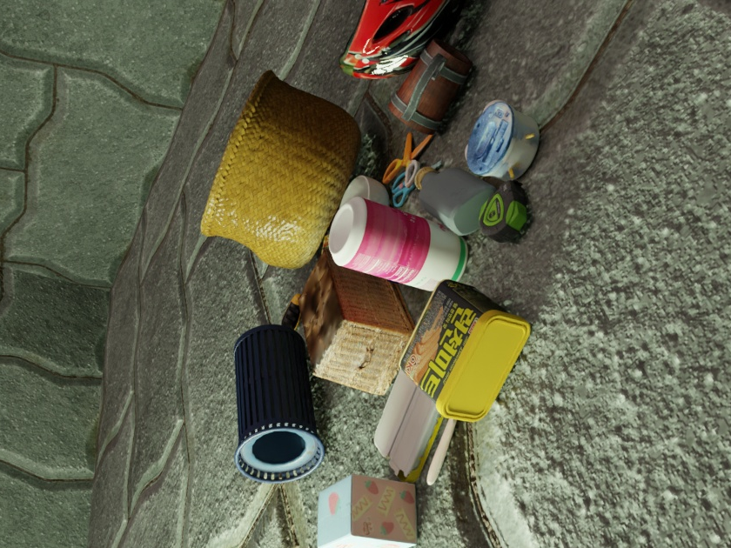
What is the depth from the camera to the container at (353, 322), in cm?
115.3
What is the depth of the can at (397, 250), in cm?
101.8
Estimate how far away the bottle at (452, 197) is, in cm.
103.7
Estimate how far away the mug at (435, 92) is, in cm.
112.2
